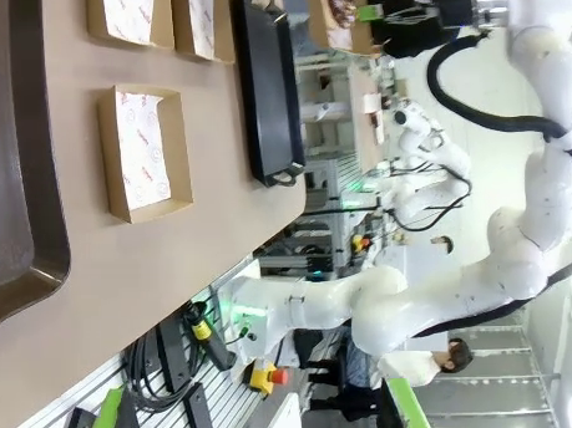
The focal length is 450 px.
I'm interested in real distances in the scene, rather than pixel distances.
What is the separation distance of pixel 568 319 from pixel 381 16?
419.4 cm

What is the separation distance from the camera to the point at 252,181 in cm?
81.7

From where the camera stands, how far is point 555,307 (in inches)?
162.23

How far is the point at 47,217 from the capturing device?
339 mm

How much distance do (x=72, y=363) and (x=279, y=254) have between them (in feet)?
8.164

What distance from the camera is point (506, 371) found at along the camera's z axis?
14.621ft

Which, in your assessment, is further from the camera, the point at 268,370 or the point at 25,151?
the point at 268,370

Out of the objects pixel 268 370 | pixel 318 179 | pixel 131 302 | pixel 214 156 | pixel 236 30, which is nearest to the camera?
pixel 131 302

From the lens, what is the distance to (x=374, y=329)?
0.905 m

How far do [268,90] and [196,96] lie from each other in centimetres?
30.5

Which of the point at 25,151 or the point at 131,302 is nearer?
the point at 25,151

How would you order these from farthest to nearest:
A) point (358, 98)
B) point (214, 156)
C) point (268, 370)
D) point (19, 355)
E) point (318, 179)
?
point (318, 179), point (358, 98), point (268, 370), point (214, 156), point (19, 355)

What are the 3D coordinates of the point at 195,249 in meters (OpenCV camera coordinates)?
(-0.125, 0.048, 0.610)

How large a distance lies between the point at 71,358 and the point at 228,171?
1.383 ft

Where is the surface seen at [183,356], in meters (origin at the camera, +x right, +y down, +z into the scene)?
(-0.193, 0.269, 0.810)

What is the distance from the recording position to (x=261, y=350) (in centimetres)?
106.1

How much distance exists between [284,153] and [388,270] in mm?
352

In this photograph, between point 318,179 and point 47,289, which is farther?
point 318,179

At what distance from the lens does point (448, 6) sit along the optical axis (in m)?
0.570

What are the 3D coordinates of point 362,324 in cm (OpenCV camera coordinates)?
(16.3, 23.1, 92.6)

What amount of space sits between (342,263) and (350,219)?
10.64 inches

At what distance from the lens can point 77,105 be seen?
1.310 ft

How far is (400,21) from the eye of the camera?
0.609 m
